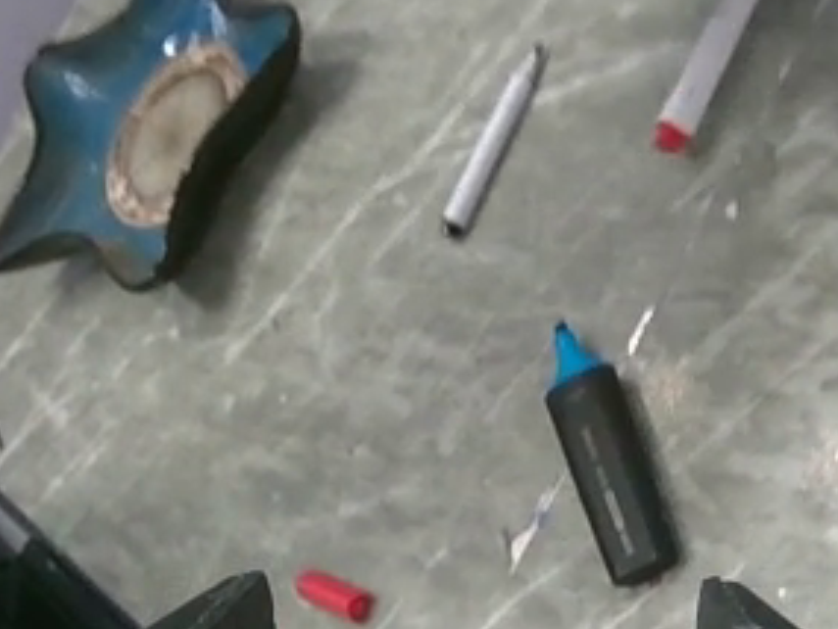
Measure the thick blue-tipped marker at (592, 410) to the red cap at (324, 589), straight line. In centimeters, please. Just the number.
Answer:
13
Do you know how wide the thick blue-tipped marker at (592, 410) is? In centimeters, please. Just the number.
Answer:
3
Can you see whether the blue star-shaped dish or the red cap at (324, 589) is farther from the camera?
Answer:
blue star-shaped dish
